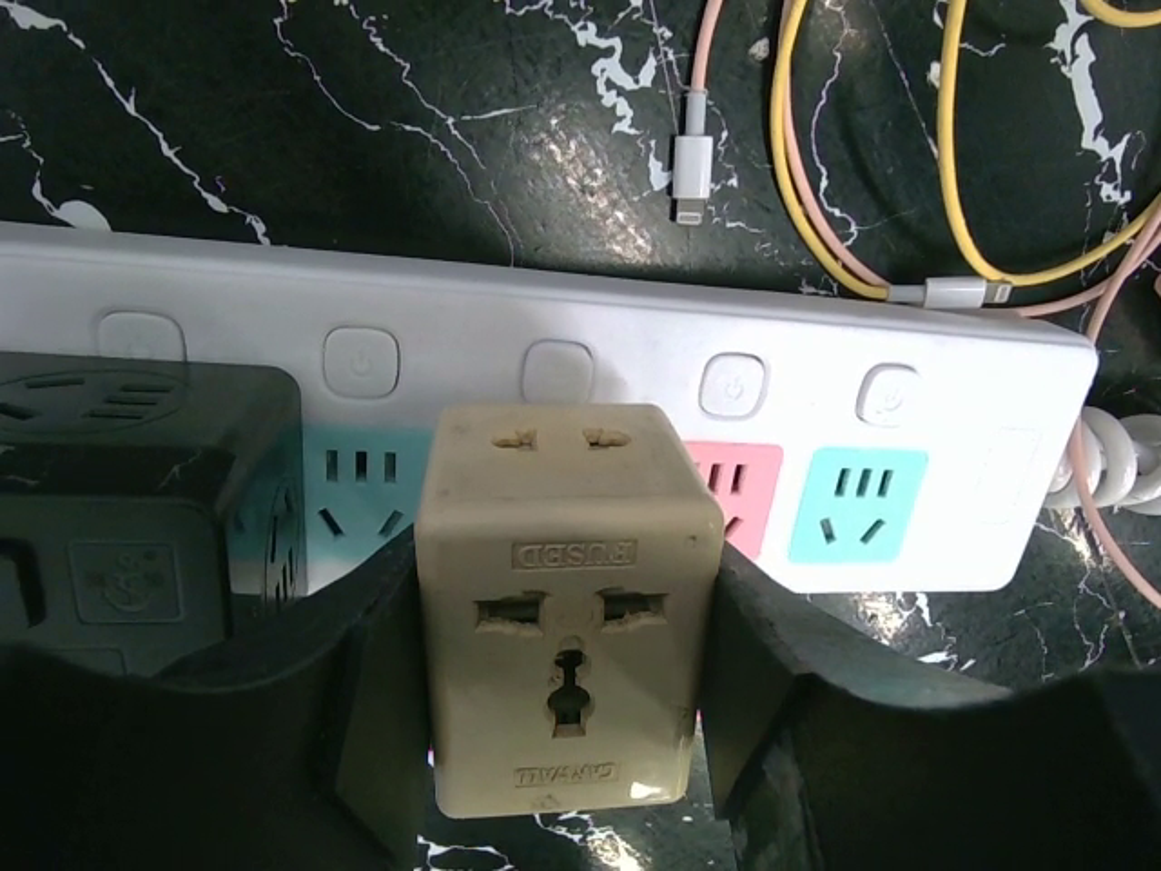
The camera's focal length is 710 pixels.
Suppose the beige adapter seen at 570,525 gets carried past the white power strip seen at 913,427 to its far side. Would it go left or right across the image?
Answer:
Right
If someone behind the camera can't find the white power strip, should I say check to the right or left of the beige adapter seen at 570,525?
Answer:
Right
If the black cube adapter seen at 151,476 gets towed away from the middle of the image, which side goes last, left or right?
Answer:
Right
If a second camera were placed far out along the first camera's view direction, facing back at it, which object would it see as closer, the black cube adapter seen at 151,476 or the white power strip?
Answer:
The white power strip
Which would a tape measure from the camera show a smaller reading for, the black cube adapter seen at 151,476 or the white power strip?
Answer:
The black cube adapter
